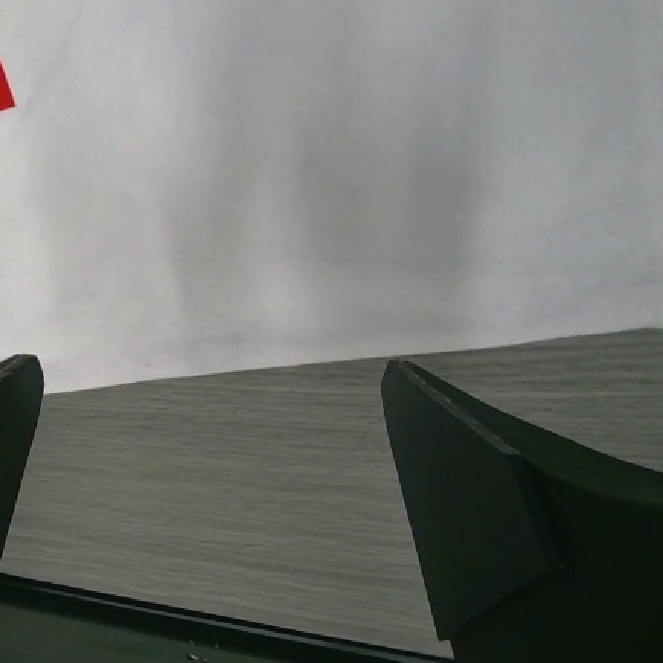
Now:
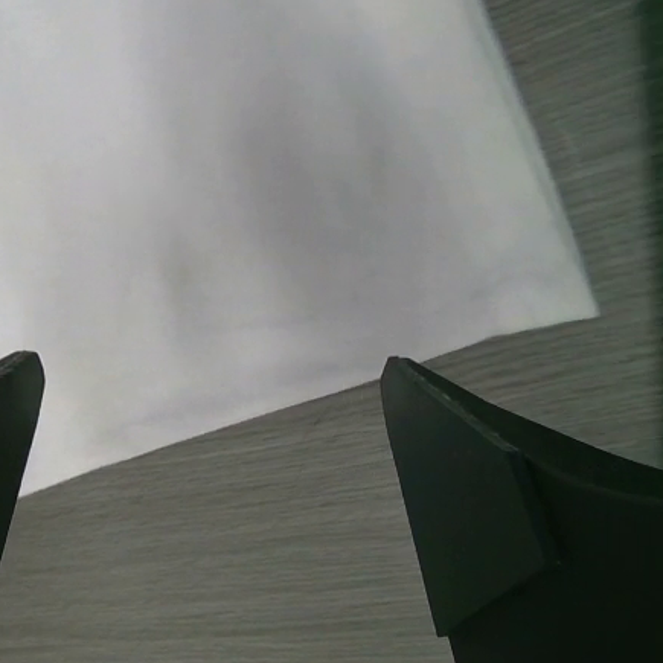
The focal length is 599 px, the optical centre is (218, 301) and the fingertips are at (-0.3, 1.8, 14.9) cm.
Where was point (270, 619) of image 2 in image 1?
[300, 560]
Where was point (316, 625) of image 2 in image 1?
[346, 574]
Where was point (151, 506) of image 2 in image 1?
[202, 428]
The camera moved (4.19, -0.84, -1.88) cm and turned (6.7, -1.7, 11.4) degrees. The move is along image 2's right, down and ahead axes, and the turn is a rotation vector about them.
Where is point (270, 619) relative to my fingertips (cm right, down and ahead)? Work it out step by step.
Match in image 1: (300, 560)
Lens distortion: small
Corrected for the turn = (300, 560) rotated by (-6.7, 1.7, -11.4) degrees = (384, 624)
Parallax in x = 384 - 270 = 114 px
Pixels from centre = 384 - 218 = 166 px
Depth = (focal length * move right - pixels from centre * move ahead) / parallax = (599 * 4.19 - 166 * (-1.88)) / 114 = (2509.81 - (-312.08)) / 114 = 2821.89 / 114 = 24.8 cm
Right of the camera ~ 2.2 cm
Down from the camera ~ 13.4 cm
Offset = (right, down, depth) - fingertips = (2.2, 13.4, 24.8) - (-0.3, 1.8, 14.9) = (2.5, 11.6, 9.9) cm
Between the fingers? no
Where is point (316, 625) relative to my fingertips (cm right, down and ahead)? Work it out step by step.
Match in image 1: (346, 574)
Lens distortion: small
Corrected for the turn = (346, 574) rotated by (-6.7, 1.7, -11.4) degrees = (436, 630)
Parallax in x = 436 - 316 = 120 px
Pixels from centre = 436 - 218 = 218 px
Depth = (focal length * move right - pixels from centre * move ahead) / parallax = (599 * 4.19 - 218 * (-1.88)) / 120 = (2509.81 - (-409.84)) / 120 = 2919.65 / 120 = 24.3 cm
Right of the camera ~ 4.0 cm
Down from the camera ~ 13.3 cm
Offset = (right, down, depth) - fingertips = (4.0, 13.3, 24.3) - (-0.3, 1.8, 14.9) = (4.3, 11.5, 9.4) cm
Between the fingers? no
